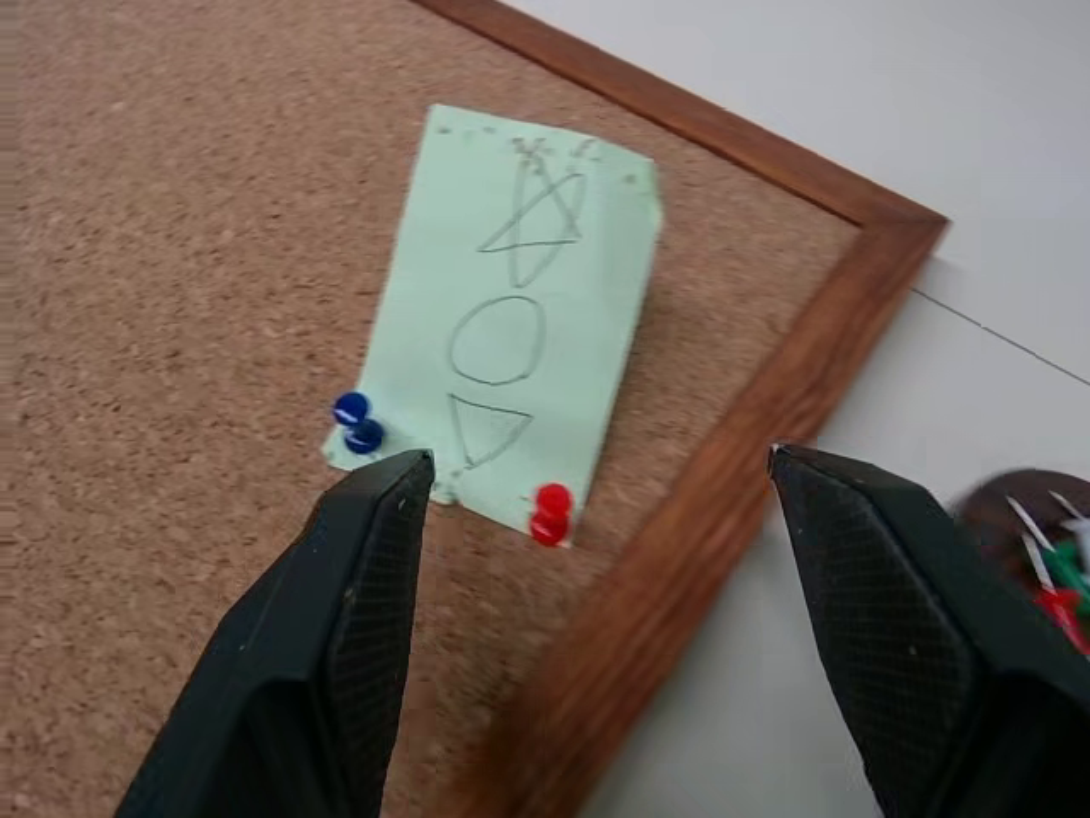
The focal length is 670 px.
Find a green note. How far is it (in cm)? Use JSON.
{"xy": [513, 358], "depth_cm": 13.4}
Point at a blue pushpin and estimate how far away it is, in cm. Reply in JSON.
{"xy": [355, 421], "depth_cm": 11.9}
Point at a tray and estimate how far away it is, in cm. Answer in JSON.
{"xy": [1039, 546], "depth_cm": 12.6}
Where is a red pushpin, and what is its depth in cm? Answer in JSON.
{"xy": [549, 513], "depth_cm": 11.2}
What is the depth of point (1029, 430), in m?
0.159
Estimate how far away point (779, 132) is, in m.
0.214
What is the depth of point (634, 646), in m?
0.109
